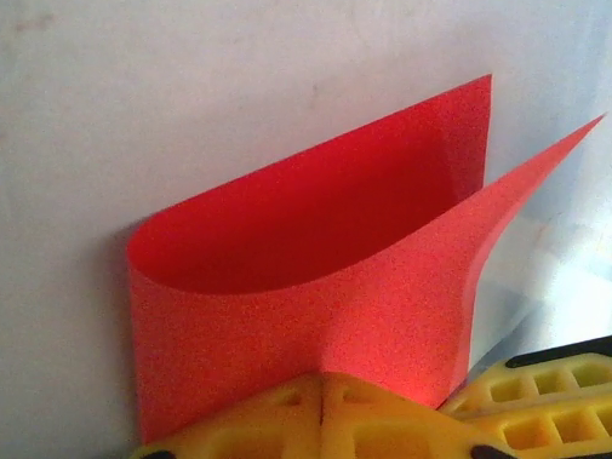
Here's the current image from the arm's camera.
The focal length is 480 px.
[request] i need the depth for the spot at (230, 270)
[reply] 7.0 cm.
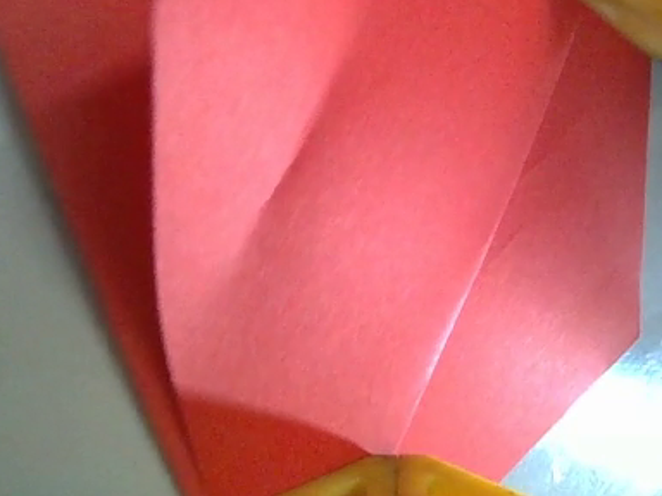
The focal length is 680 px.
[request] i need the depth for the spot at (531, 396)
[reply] 11.6 cm.
